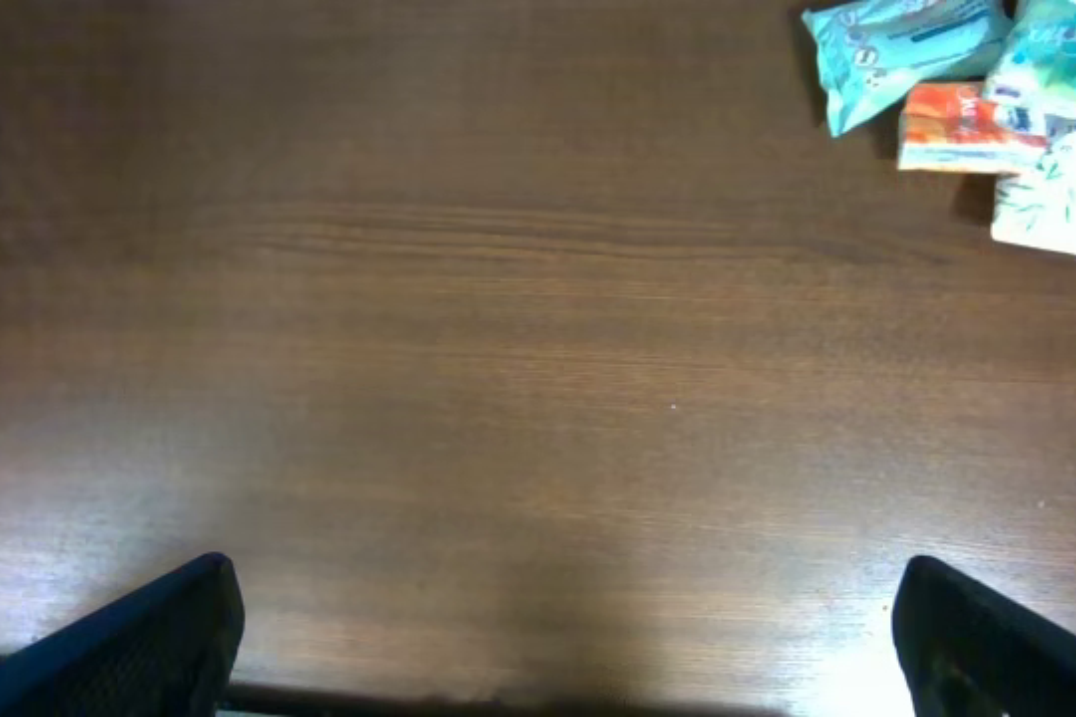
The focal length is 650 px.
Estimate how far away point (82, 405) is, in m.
0.49
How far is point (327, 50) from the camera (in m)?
0.48
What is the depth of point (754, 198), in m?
0.44
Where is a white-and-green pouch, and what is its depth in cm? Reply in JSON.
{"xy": [1057, 124], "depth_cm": 37.7}
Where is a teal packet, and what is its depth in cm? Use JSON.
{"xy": [901, 50], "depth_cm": 39.2}
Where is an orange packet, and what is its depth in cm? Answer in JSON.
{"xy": [953, 124], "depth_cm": 39.2}
